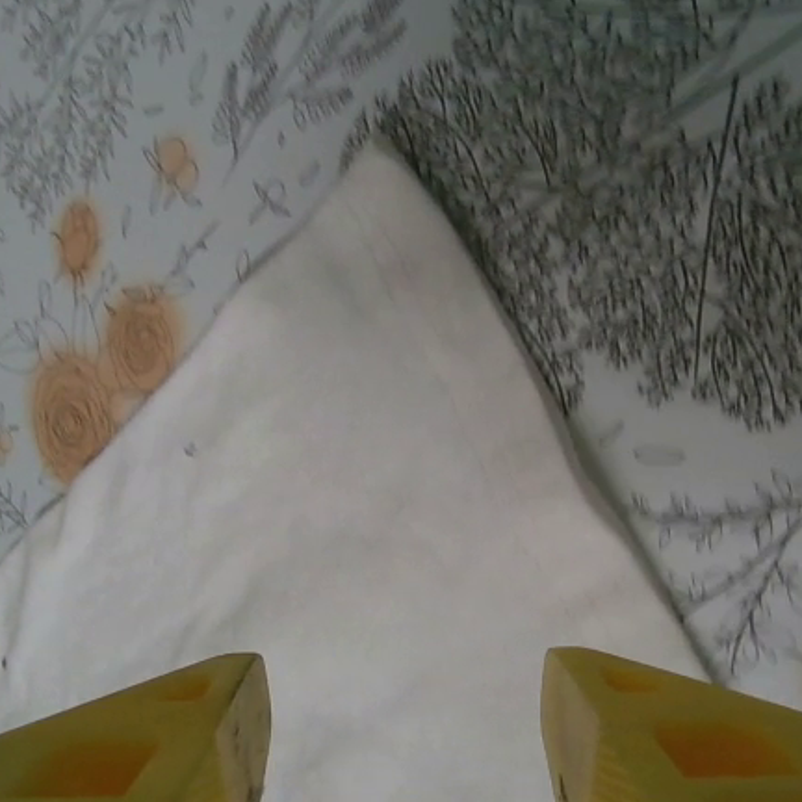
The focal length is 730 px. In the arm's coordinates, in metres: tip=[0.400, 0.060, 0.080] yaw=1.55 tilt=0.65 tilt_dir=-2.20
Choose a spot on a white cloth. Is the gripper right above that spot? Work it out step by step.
White cloth: pixel (344, 500)
Where the gripper would land: (570, 555)
Gap right in the picture ≈ -0.056 m
Gap up in the picture ≈ 0.007 m
Picture right, in the arm's axes = (cos(yaw), sin(yaw)) = (cos(1.55), sin(1.55)) = (0.021, 1.000)
Picture up, in the arm's axes = (-sin(yaw), cos(yaw)) = (-1.000, 0.021)
Move = gap right × picture right + gap up × picture up = -0.056 × (0.021, 1.000) + 0.007 × (-1.000, 0.021) = (-0.008, -0.056) m
Target = tip + move = (0.400, 0.060) + (-0.008, -0.056) = (0.392, 0.004) m
Distance to move = √((-0.008)² + (-0.056)²) = 0.057 m
Lined up (within 0.02 m)? 0.057 ≥ 0.02, so no
